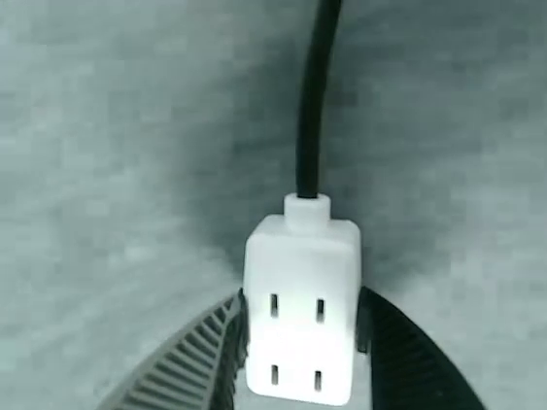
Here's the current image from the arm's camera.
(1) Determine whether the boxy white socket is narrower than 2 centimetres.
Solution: No
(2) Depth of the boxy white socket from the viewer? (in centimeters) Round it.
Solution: ~11 centimetres
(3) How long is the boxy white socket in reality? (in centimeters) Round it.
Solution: ~6 centimetres
